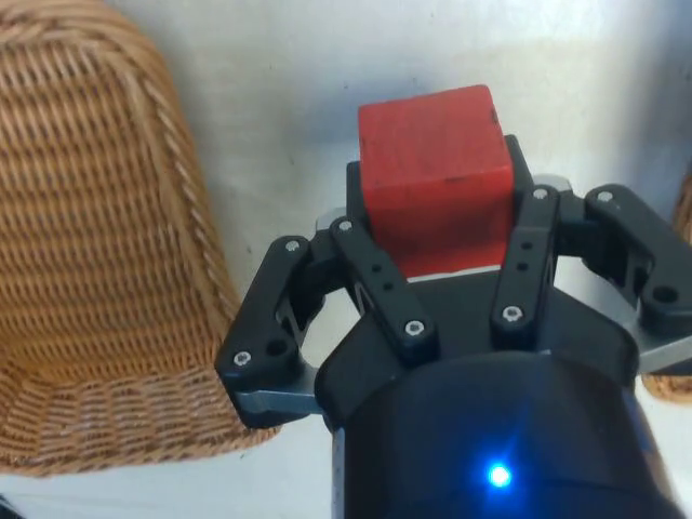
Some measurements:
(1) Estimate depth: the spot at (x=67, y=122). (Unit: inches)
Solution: about 11.5 inches
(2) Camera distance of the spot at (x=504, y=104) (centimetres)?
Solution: about 30.3 centimetres
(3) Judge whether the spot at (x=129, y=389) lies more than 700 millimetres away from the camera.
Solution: no
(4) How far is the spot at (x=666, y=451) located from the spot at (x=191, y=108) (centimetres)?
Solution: about 47.6 centimetres
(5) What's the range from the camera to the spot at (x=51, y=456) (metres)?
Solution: about 0.419 metres
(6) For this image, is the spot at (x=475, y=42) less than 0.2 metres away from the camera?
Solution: no
